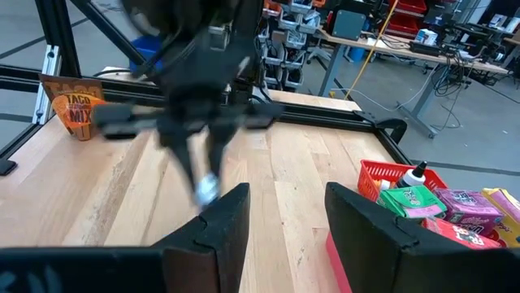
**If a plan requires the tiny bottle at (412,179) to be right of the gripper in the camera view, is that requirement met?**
yes

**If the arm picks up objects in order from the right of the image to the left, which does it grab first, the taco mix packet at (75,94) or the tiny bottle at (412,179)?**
the tiny bottle

